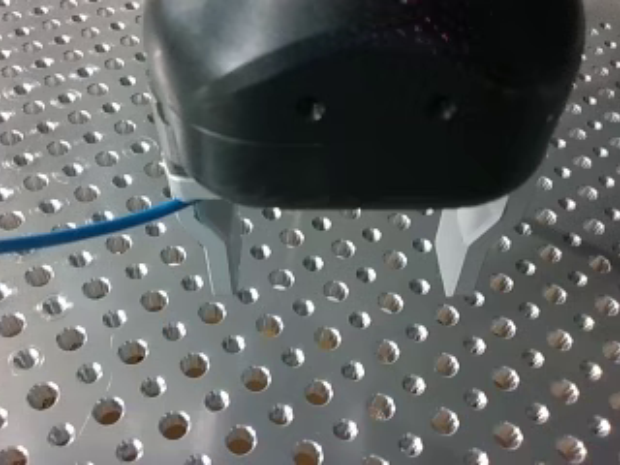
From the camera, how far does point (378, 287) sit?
0.702ft

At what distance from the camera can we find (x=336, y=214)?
0.234 meters

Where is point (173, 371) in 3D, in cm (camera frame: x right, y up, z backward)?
(-4.3, -4.4, -18.4)

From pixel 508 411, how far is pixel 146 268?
0.428 ft

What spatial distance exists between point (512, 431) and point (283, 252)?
0.097 meters

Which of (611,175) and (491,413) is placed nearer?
(491,413)

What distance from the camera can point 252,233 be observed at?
223mm

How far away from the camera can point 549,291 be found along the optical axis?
0.739 feet

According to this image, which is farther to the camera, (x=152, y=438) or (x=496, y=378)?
(x=496, y=378)

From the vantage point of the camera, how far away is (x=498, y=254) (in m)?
0.231

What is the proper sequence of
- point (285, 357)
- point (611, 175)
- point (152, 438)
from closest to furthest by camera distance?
point (152, 438) → point (285, 357) → point (611, 175)

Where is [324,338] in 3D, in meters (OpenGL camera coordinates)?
(0.005, -0.036, -0.200)

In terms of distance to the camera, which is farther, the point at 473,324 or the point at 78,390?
the point at 473,324

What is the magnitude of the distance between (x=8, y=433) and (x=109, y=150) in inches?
4.65

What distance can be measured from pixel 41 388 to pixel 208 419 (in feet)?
0.169

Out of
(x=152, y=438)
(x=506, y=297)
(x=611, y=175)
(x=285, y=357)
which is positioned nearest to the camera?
(x=152, y=438)

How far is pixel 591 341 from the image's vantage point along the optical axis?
21.1 centimetres

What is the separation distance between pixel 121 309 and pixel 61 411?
1.48 inches

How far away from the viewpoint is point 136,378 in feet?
0.593

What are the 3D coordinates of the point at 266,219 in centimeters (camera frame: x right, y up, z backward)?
(-1.7, 0.5, -22.8)

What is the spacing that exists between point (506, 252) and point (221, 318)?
114 millimetres

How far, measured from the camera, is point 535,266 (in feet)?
0.753

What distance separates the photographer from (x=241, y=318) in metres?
0.199
